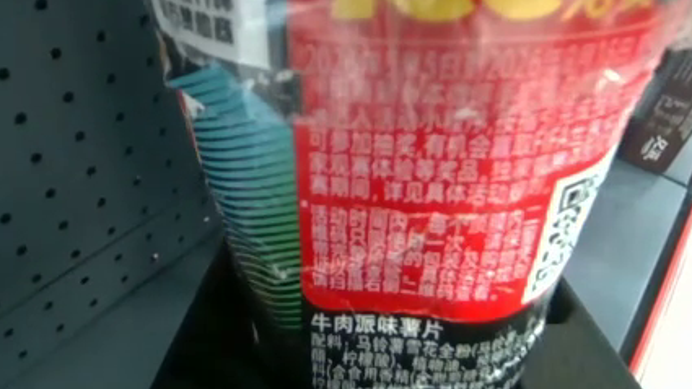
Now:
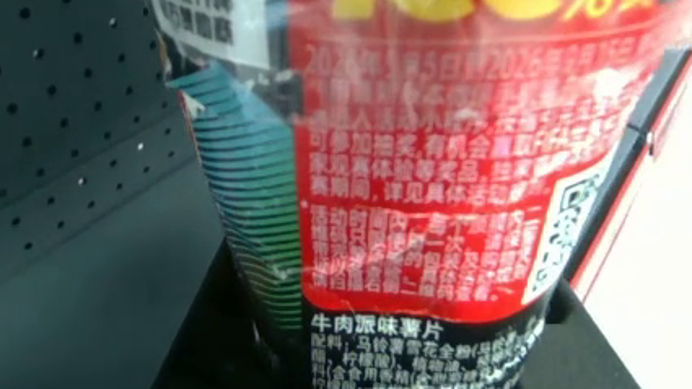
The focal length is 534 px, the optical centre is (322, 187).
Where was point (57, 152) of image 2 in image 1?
[92, 231]
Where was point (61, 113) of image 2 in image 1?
[97, 191]
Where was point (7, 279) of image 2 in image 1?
[37, 365]
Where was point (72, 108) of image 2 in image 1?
[109, 185]
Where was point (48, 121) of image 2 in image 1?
[84, 201]
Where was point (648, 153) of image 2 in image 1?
out of view
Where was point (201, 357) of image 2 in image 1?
on the gripper
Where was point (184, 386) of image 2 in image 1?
on the gripper
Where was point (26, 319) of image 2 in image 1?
out of view
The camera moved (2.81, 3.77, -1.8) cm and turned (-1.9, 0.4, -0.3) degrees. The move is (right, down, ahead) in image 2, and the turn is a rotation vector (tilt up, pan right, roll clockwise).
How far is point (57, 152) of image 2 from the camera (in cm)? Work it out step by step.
Same point in image 1: (92, 231)
Lens distortion: small
Without the rotation = (92, 231) rotated by (1.9, -0.4, 0.3) degrees = (88, 212)
Shift in y = 212 - 152 = 60 px
Pixels from centre = 212 - 187 = 25 px
Depth = (focal length * move down - pixels from centre * move ahead) / shift = (534 * 3.77 - 25 * (-1.8)) / 60 = (2013.18 - (-45)) / 60 = 2058.18 / 60 = 34.3 cm
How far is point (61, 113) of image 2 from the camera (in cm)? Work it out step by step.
Same point in image 1: (97, 191)
Lens distortion: small
Without the rotation = (97, 191) rotated by (1.9, -0.4, 0.3) degrees = (93, 172)
Shift in y = 172 - 113 = 59 px
Pixels from centre = 172 - 187 = -15 px
Depth = (focal length * move down - pixels from centre * move ahead) / shift = (534 * 3.77 - (-15) * (-1.8)) / 59 = (2013.18 - 27) / 59 = 1986.18 / 59 = 33.7 cm
